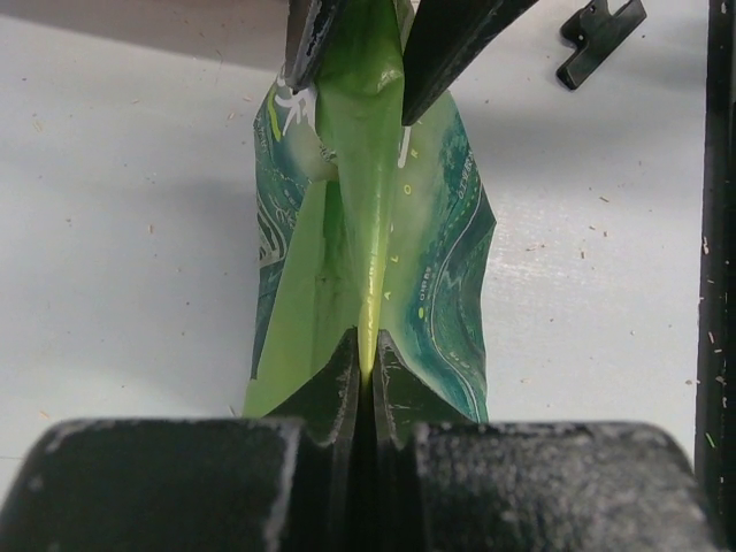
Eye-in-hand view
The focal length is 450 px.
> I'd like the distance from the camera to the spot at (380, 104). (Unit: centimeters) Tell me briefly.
In camera coordinates, the spot at (380, 104) has a depth of 13.4 cm.
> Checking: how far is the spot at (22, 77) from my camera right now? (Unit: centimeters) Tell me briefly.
From where the picture was taken, the spot at (22, 77) is about 33.1 cm away.
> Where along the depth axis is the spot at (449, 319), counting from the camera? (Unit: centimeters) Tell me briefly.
The distance from the camera to the spot at (449, 319) is 22.8 cm.
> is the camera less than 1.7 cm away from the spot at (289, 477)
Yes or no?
No
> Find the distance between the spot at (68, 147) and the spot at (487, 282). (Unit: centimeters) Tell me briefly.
The 3D distance between the spot at (68, 147) and the spot at (487, 282) comes to 32.5 cm.
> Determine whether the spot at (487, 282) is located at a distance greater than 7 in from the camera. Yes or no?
Yes
